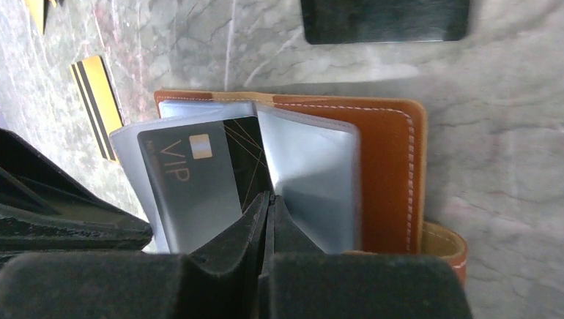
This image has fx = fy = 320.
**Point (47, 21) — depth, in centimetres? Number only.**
27.1

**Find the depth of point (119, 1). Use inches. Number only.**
7.4

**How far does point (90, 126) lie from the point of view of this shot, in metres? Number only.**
0.293

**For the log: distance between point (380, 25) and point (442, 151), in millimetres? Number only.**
43

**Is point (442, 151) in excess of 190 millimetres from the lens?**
No

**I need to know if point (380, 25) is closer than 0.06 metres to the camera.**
No

